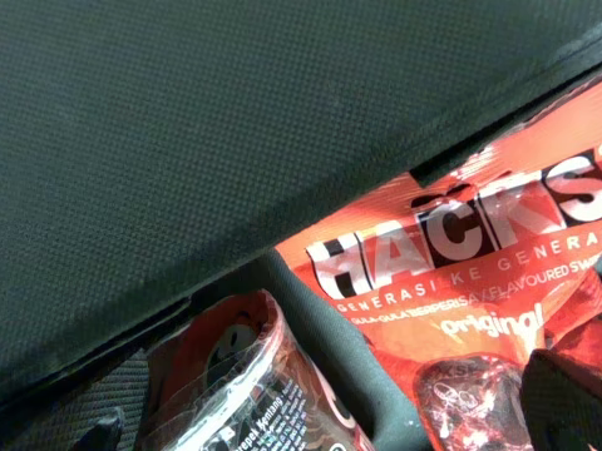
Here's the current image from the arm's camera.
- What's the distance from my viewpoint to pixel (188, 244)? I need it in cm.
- 6.4 cm
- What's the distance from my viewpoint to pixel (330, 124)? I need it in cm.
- 6.0 cm
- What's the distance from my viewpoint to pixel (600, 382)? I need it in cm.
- 7.0 cm
